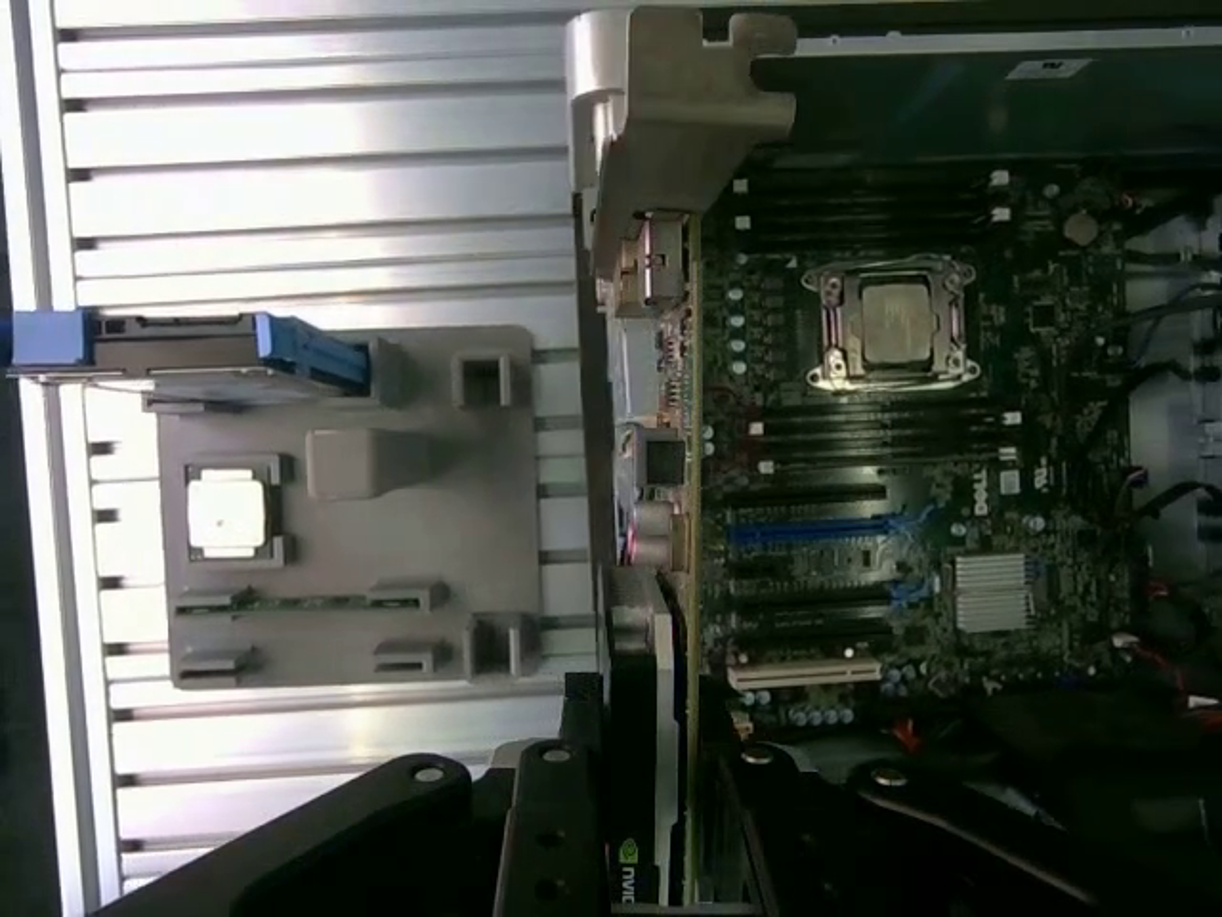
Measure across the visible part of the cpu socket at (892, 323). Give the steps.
True size ≈ 8.2 cm
Edges: (821, 327), (963, 321)
Size in the image = √((963 − 821)² + (327 − 321)²) = 142 px
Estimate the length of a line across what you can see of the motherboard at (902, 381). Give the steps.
True size ≈ 31.2 cm
Edges: (901, 171), (906, 715)
Size in the image = √((906 − 901)² + (715 − 171)²) = 544 px
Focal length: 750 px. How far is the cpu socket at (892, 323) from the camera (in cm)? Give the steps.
Distance = focal length × true size / size in the image = 750 × 8.2 / 142 = 43.3 cm
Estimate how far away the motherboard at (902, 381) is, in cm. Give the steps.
Distance = focal length × true size / size in the image = 750 × 31.2 / 544 = 43.0 cm
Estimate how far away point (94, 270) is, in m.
0.439
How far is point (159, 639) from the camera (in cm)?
44.5
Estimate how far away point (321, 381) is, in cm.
34.5
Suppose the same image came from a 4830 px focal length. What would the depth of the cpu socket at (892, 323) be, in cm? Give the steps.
Distance = focal length × true size / size in the image = 4830 × 8.2 / 142 = 278.9 cm
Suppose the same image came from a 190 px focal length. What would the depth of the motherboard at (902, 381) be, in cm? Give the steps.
Distance = focal length × true size / size in the image = 190 × 31.2 / 544 = 10.9 cm
